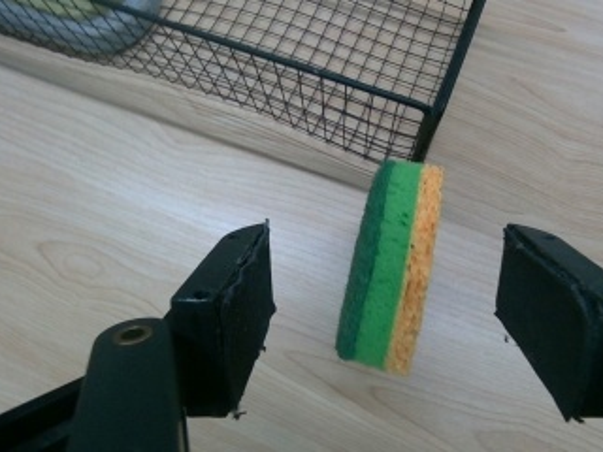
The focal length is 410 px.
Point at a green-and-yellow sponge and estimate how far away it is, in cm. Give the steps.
Position in the image: (392, 258)
Opposite edges: (371, 363), (413, 164)
Size in pixels = sqrt((413 - 371)**2 + (363 - 164)**2) = 203 px
True size ~ 7.2 cm
Depth = focal length * true size / size in pixels = 410 * 7.2 / 203 = 14.5 cm
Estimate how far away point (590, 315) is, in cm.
6.9
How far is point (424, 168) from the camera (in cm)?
15.1
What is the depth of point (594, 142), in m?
0.27
